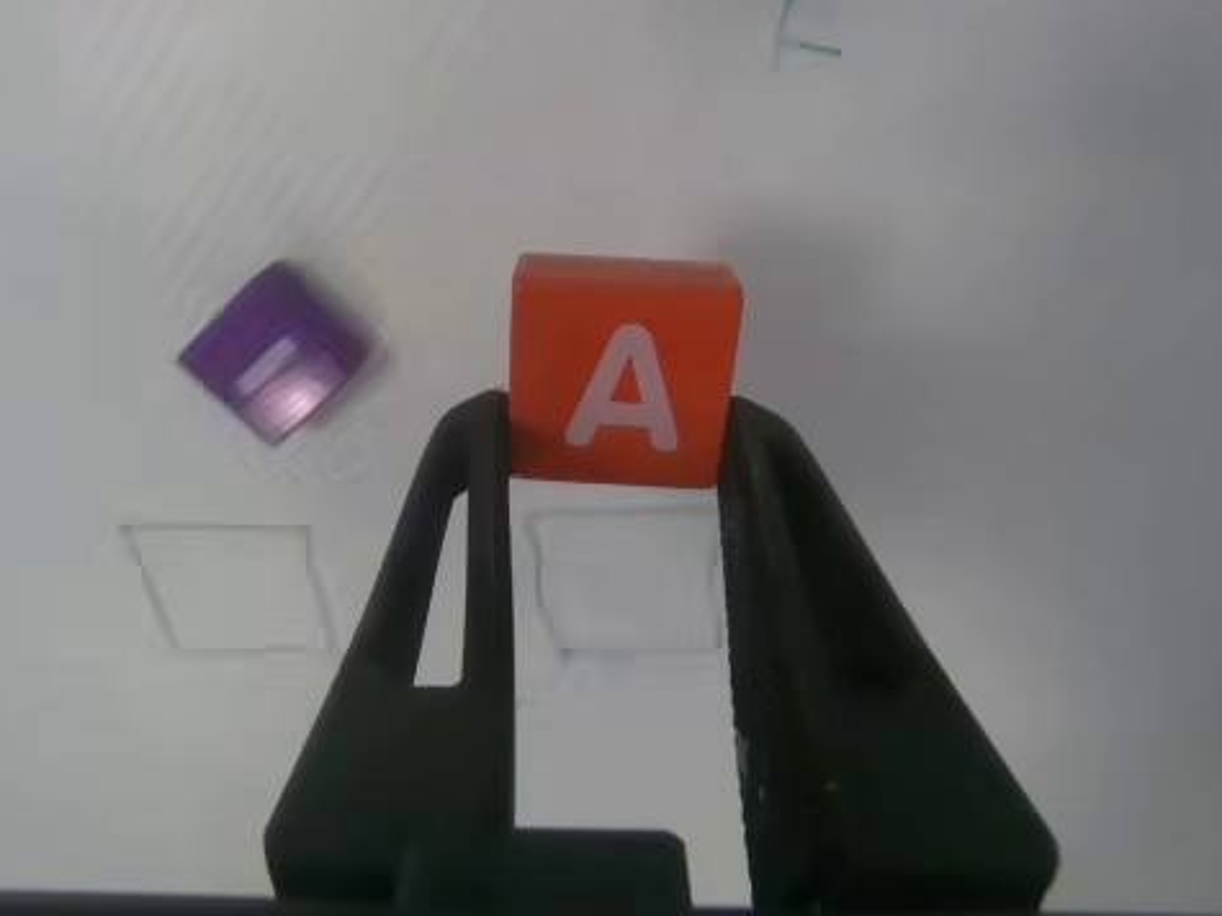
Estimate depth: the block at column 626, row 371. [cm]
The block at column 626, row 371 sits about 11.4 centimeters away.

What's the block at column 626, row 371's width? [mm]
30 millimeters, roughly.

